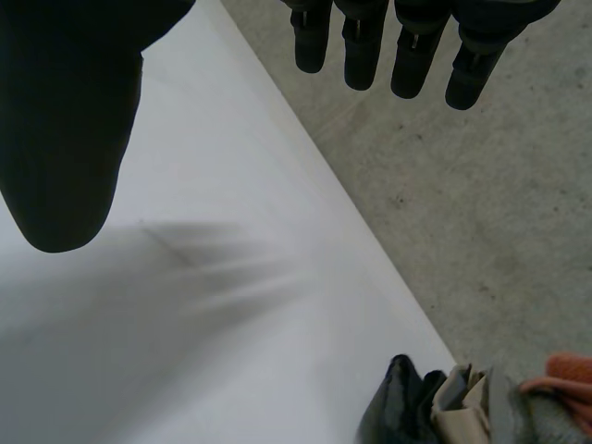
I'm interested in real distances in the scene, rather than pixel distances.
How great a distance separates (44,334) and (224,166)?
0.769ft

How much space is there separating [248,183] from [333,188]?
0.295 m

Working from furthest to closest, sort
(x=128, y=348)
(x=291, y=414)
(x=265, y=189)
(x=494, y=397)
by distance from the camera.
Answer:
(x=265, y=189) > (x=494, y=397) > (x=291, y=414) > (x=128, y=348)

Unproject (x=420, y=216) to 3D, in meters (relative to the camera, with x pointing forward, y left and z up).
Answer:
(0.651, -0.228, 0.004)

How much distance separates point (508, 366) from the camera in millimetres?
586

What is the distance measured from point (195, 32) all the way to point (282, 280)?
421 millimetres

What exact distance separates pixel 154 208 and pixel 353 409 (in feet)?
0.710

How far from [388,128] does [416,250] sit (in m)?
0.230

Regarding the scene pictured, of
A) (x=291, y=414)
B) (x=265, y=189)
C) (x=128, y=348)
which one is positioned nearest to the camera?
(x=128, y=348)

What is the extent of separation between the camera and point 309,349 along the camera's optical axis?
29.0 cm

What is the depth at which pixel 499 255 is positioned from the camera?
0.592 metres

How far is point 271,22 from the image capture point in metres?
0.795

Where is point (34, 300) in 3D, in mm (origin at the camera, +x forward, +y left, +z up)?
(153, 110, -35)

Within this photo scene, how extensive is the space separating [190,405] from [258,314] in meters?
0.092

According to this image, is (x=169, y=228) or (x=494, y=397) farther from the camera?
(x=494, y=397)

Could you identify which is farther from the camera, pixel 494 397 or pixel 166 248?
pixel 494 397

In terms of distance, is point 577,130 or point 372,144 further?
point 372,144

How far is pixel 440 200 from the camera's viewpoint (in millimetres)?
635

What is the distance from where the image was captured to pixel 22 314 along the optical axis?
5.77 inches

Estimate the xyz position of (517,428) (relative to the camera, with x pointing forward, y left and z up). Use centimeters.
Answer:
(25.0, -15.6, -14.5)

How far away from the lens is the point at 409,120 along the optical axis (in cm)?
66.0

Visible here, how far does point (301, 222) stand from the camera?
42.8 cm

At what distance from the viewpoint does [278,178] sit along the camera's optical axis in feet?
1.499
